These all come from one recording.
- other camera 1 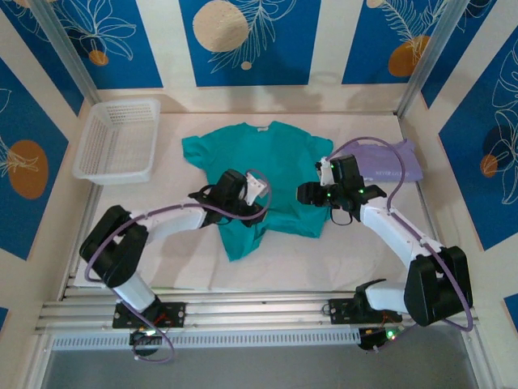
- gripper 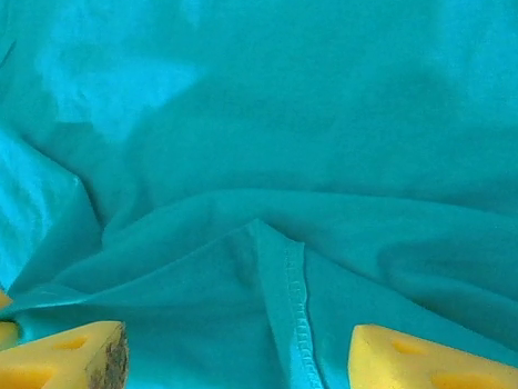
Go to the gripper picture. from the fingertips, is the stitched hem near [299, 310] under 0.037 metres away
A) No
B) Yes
A

